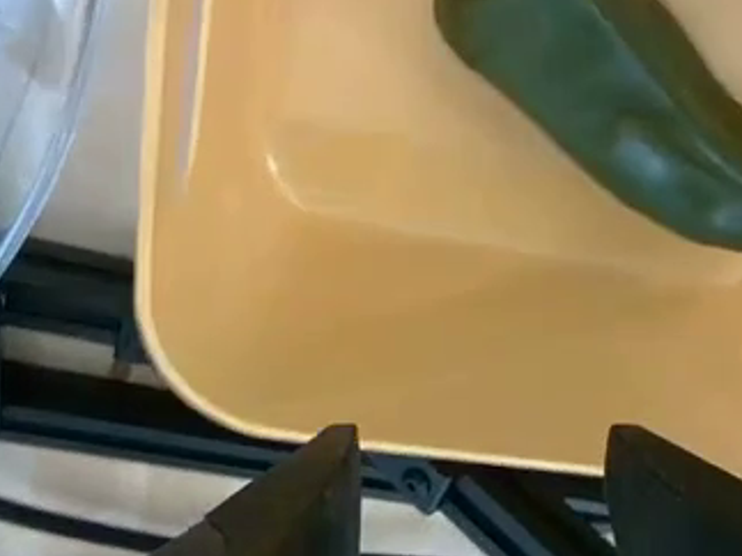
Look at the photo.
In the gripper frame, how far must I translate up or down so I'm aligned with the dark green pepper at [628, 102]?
up: 4.7 centimeters
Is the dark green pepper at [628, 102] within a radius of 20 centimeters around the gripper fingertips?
yes
